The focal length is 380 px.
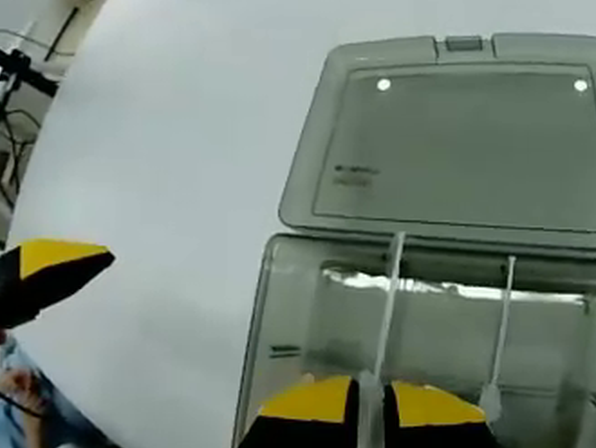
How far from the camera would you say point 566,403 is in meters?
0.129

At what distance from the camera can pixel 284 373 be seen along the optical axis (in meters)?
0.190

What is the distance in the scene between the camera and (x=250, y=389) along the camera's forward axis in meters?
0.168

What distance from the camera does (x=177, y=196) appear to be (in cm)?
29.9

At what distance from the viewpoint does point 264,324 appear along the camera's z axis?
6.91 inches

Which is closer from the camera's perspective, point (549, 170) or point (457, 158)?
point (549, 170)

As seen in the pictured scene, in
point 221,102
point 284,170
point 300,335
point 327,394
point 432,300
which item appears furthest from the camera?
point 221,102

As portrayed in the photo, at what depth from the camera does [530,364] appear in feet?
0.473

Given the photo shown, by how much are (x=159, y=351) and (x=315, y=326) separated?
0.450ft

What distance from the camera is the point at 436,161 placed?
6.72 inches

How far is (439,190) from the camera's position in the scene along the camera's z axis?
0.165 m

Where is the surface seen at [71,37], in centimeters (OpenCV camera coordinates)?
(-265.6, -199.4, 336.7)

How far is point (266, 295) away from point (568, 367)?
14.6 centimetres

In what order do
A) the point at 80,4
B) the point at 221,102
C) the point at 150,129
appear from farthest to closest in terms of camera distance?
the point at 80,4, the point at 150,129, the point at 221,102

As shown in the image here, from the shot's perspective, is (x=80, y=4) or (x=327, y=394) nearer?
(x=327, y=394)

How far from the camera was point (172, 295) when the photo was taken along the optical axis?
0.895 ft

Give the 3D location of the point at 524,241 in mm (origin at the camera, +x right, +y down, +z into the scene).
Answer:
(89, 8, 132)

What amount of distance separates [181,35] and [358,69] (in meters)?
0.278

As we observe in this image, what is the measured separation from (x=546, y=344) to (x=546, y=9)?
0.684 ft

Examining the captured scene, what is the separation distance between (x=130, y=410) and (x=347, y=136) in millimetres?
274

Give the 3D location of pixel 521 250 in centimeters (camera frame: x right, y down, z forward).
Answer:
(8.7, 1.1, 13.1)

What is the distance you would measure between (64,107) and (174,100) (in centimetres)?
35.2

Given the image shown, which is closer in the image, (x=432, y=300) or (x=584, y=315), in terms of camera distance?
(x=584, y=315)
